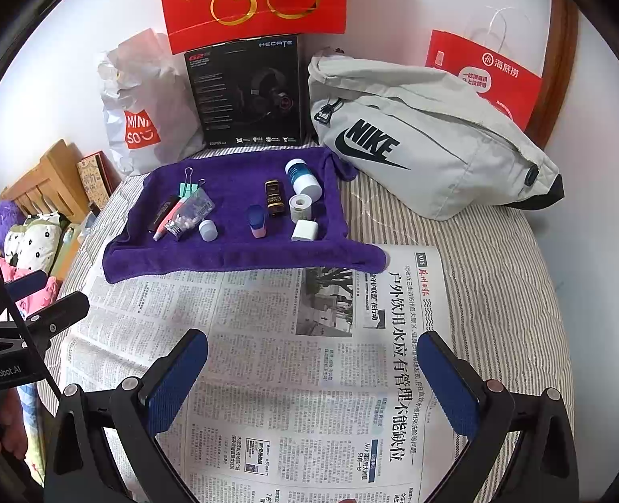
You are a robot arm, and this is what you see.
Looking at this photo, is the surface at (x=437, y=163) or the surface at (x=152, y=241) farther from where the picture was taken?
the surface at (x=152, y=241)
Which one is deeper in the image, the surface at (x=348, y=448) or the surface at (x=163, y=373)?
the surface at (x=348, y=448)
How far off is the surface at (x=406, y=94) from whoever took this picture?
around 0.286 m
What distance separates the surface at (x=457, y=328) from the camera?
around 0.241 m
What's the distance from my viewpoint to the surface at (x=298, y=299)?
around 0.272 m
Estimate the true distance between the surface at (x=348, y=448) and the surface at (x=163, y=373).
around 0.193 m
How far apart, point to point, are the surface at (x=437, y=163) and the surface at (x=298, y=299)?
around 0.241 m
